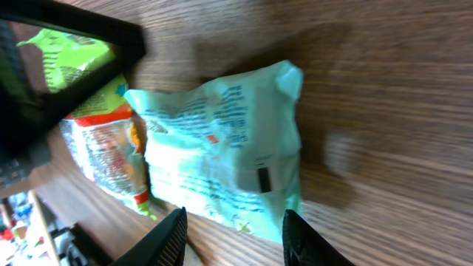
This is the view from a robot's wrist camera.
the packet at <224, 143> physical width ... 7.1 cm
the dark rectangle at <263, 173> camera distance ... 9.7 cm
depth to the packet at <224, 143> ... 10.5 cm
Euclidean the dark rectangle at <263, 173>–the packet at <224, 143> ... 2.1 cm
